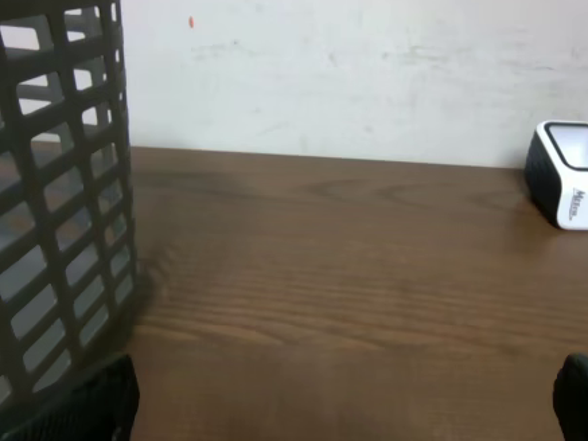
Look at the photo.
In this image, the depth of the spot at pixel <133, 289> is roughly 34.0 centimeters.
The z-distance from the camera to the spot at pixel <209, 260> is 41.5 centimeters.
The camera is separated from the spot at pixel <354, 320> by 34.3 centimeters.
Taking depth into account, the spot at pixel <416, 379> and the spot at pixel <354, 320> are 6.9 centimeters apart.
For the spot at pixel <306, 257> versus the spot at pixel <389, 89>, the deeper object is the spot at pixel <389, 89>.
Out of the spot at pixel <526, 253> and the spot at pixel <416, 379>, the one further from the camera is the spot at pixel <526, 253>.
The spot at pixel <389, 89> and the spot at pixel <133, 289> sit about 39.8 centimeters from each other.
